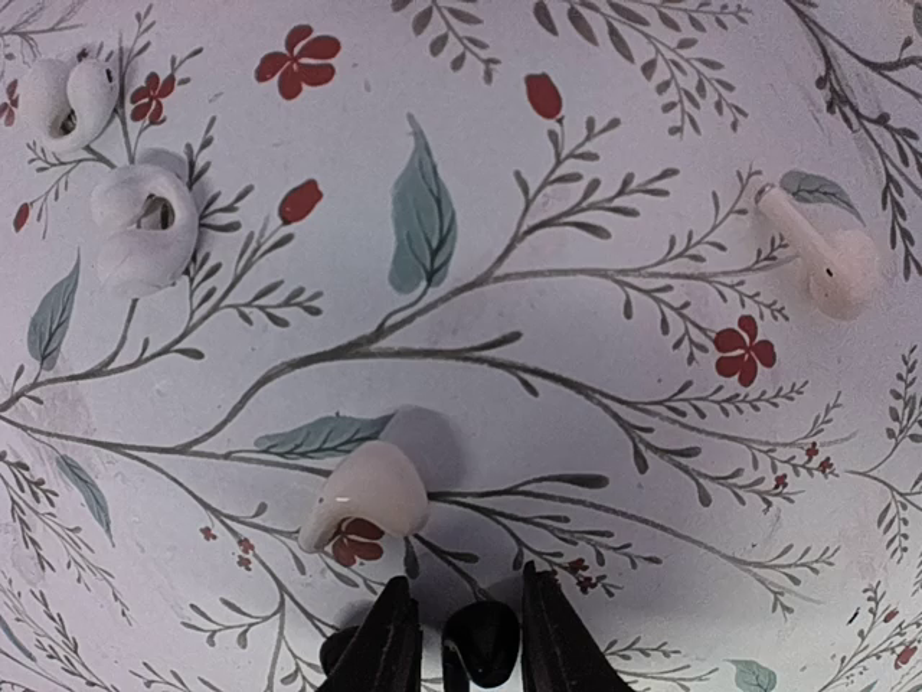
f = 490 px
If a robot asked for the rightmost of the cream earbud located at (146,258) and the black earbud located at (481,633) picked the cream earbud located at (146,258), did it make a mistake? yes
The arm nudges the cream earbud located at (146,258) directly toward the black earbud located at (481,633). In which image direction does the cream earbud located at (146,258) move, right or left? right
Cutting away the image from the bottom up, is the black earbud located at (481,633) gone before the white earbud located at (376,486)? yes
